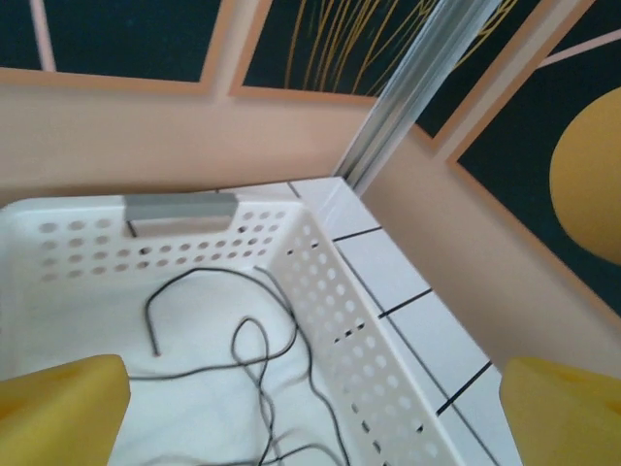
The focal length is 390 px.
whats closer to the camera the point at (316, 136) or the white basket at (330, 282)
The white basket at (330, 282).

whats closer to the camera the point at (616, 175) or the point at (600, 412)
The point at (600, 412).

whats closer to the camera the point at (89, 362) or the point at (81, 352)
The point at (89, 362).

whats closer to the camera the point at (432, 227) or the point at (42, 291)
The point at (42, 291).

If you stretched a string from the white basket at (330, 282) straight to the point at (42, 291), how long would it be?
19.9 centimetres.

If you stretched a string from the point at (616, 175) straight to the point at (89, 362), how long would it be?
45.5 centimetres.

